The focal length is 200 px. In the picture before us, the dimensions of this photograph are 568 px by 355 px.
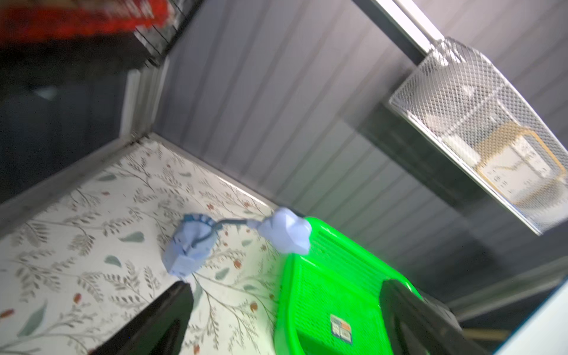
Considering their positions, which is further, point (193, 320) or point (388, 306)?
point (193, 320)

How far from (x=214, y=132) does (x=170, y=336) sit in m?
0.448

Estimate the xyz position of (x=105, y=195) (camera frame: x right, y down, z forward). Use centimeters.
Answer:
(-29.2, 3.0, 32.6)

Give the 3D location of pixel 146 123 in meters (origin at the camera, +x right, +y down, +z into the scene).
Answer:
(-0.323, -0.116, 0.467)

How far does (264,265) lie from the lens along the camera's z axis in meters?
0.405

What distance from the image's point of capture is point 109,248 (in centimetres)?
28.4

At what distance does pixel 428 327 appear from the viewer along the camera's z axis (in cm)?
6.4

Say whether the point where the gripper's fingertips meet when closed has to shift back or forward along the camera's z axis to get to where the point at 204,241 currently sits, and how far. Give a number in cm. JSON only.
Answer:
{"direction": "forward", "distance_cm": 17.8}

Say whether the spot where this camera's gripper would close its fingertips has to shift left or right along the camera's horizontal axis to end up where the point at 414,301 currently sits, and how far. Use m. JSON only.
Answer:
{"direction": "right", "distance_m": 0.049}

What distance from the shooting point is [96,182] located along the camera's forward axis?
13.08 inches

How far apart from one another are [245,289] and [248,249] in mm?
74

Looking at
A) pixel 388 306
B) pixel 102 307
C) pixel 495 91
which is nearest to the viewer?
pixel 388 306

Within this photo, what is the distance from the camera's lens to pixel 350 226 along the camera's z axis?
60.5 cm

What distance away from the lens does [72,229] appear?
0.903 ft

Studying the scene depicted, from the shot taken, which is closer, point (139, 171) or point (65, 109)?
point (65, 109)

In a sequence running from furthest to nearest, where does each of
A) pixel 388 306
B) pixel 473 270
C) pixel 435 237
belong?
pixel 473 270, pixel 435 237, pixel 388 306

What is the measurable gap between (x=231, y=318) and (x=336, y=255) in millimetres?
257

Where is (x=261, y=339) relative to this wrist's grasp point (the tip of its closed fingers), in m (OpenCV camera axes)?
(-0.036, 0.192, 0.220)

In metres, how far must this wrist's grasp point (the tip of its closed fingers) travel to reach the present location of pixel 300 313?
0.345

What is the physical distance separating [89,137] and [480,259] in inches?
41.29

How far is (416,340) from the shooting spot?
0.235 feet

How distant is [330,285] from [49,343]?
442 mm

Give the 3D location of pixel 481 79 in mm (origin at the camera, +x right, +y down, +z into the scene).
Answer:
(270, -124, 271)

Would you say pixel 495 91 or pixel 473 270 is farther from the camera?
pixel 473 270

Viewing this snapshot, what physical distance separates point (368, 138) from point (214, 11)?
1.264 feet

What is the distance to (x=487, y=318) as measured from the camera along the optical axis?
2.226 feet

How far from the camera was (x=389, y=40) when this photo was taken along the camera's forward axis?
0.358 meters
